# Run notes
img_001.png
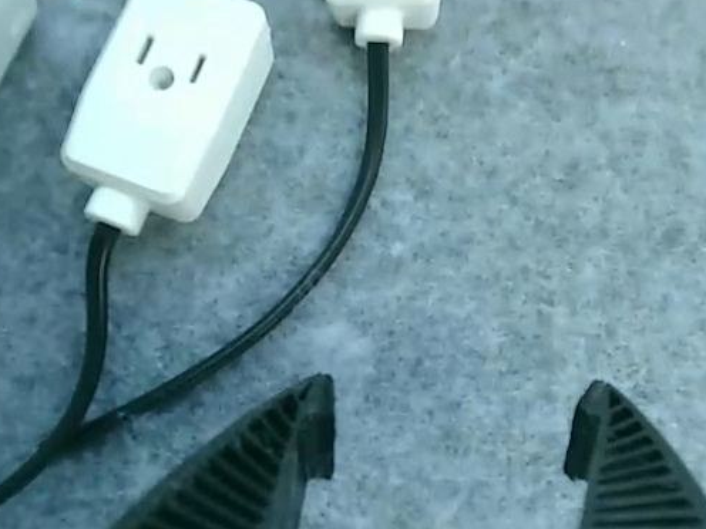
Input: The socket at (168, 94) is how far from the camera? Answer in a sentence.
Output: The socket at (168, 94) appears at a camera distance of 144mm.
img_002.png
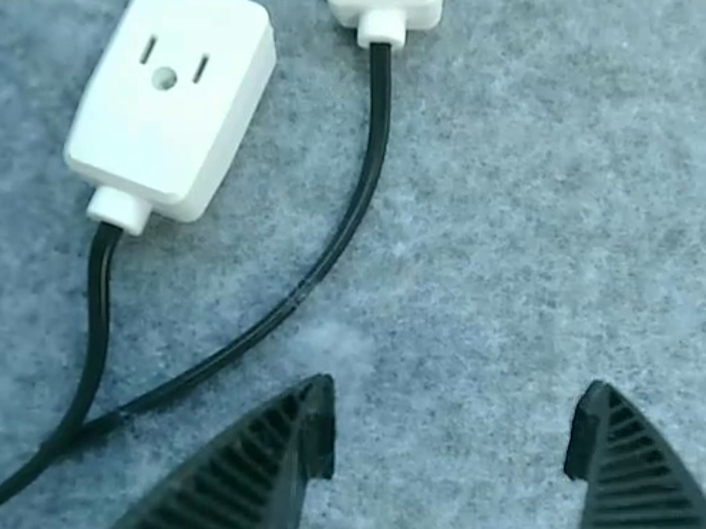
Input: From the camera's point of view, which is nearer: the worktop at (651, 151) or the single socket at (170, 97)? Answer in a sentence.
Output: Depth-wise, of the worktop at (651, 151) and the single socket at (170, 97), the nearer is the single socket.
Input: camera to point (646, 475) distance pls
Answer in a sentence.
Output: Point (646, 475) has a depth from the camera of 95mm.
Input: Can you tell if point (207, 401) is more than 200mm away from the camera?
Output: No.
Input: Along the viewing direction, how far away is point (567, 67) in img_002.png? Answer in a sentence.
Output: The distance between the lens and point (567, 67) in img_002.png is 172mm.
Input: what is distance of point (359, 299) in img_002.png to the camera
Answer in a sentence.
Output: Point (359, 299) in img_002.png sits 153mm from the camera.
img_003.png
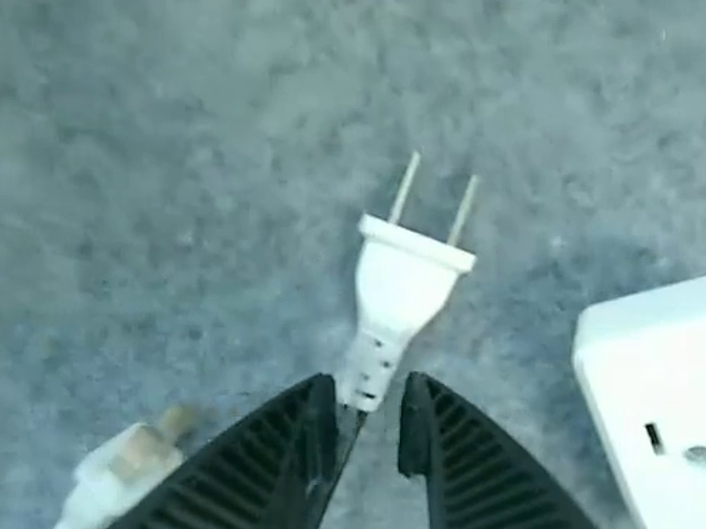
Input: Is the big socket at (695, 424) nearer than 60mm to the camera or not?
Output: No.
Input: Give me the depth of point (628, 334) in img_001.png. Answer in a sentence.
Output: In camera coordinates, point (628, 334) in img_001.png has a depth of 155mm.
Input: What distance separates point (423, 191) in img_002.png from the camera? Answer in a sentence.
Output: The estimated depth of point (423, 191) in img_002.png from the camera is 161mm.
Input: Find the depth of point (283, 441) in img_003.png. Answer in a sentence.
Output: Along the camera's viewing axis, point (283, 441) in img_003.png is 109mm out.
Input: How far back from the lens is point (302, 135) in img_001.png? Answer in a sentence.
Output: From where the picture was taken, point (302, 135) in img_001.png is about 163mm away.
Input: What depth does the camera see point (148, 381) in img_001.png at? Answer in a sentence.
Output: From the look of it, point (148, 381) in img_001.png is 145mm from the camera.
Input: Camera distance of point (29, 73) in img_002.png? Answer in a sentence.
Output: Seen from the camera, point (29, 73) in img_002.png lies at a depth of 162mm.
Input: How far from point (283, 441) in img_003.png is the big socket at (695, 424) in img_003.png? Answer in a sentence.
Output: Measured in 3D, the distance from the big socket at (695, 424) in img_003.png to point (283, 441) in img_003.png is 70mm.
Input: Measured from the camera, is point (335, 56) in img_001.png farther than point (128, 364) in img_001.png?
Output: Yes.
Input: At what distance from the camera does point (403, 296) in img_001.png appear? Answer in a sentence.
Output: The distance from the camera to point (403, 296) in img_001.png is 154mm.
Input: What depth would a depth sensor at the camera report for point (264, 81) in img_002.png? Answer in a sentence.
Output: Relative to the camera, point (264, 81) in img_002.png sits at a depth of 156mm.
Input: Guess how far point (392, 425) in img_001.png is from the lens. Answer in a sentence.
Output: The range from the camera to point (392, 425) in img_001.png is 146mm.
